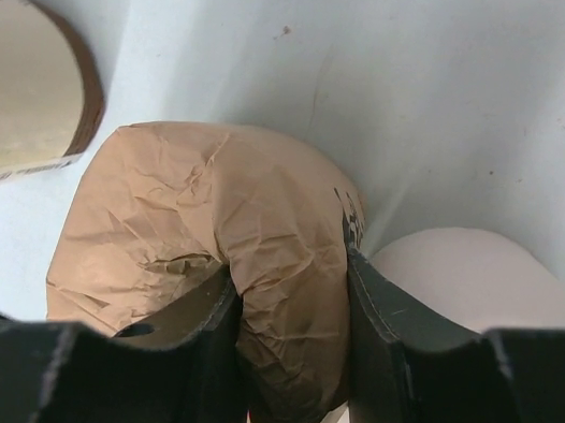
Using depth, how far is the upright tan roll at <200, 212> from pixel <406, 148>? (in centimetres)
Approximately 13.7 cm.
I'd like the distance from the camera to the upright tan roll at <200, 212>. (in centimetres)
The upright tan roll at <200, 212> sits about 11.2 cm away.
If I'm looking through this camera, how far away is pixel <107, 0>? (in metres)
I'd estimate 0.238 m.
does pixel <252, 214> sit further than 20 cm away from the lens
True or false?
false
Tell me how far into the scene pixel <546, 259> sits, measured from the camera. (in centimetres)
Estimated at 20.8 cm.
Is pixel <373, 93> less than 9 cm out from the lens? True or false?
false
